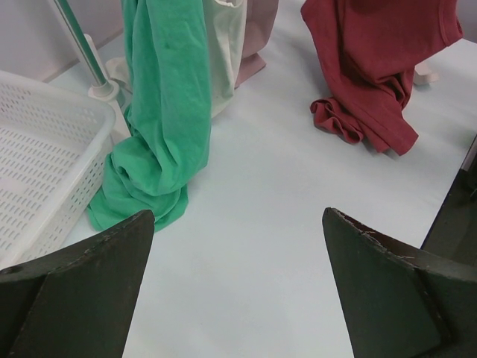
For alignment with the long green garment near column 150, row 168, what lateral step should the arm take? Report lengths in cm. 11.8cm to the left, approximately.
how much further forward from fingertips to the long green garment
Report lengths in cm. Estimated 17.9cm.
